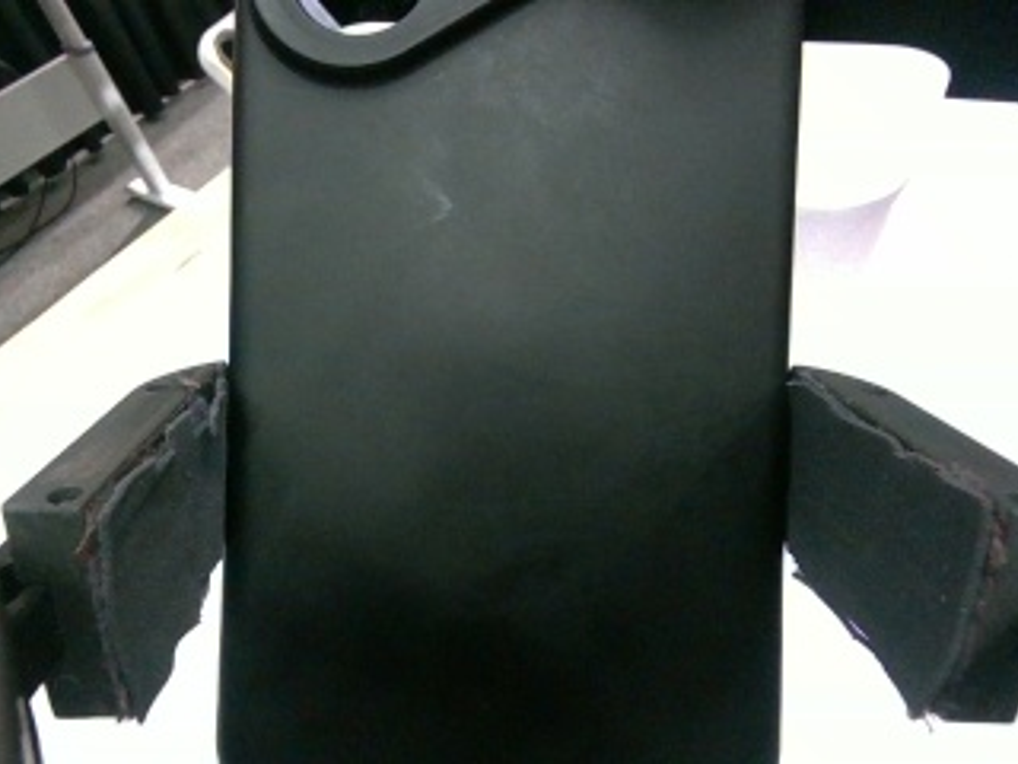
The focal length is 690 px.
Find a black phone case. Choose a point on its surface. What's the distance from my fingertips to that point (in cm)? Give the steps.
Where the fingertips would meet: pixel (497, 428), depth ~ 11.4 cm
Black phone case: pixel (516, 160), depth ~ 9.1 cm
Ahead = object depth - fingertip depth = 9.1 - 11.4 = -2.3 cm
Right of the fingertips ~ 0.1 cm
Down from the fingertips ~ -3.7 cm
Straight-line distance = sqrt(ahead**2 + right**2 + down**2) = sqrt((-2.3)**2 + 0.1**2 + (-3.7)**2) = 4.4 cm
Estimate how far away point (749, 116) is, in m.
0.090
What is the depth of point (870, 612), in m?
0.075
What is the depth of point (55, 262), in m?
1.729
